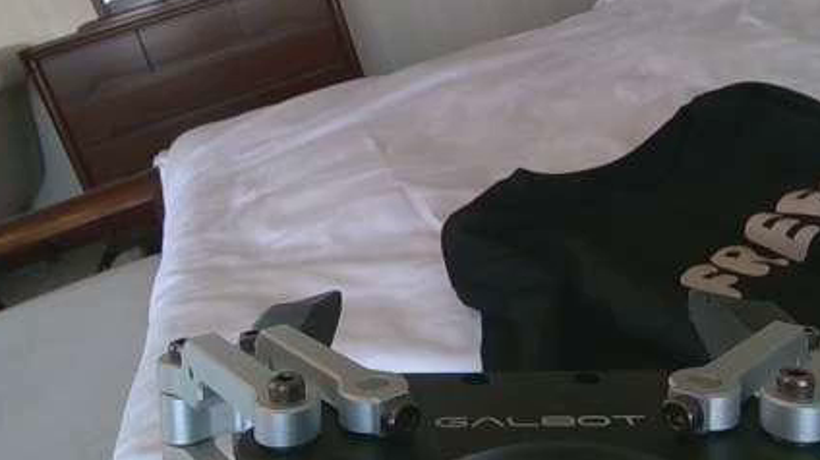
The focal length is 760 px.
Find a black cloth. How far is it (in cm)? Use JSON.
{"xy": [766, 194], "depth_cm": 61.5}
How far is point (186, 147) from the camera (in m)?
1.47
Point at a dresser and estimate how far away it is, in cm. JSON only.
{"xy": [236, 45], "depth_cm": 294.0}
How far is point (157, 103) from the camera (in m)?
2.90
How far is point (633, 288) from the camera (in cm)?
45.8
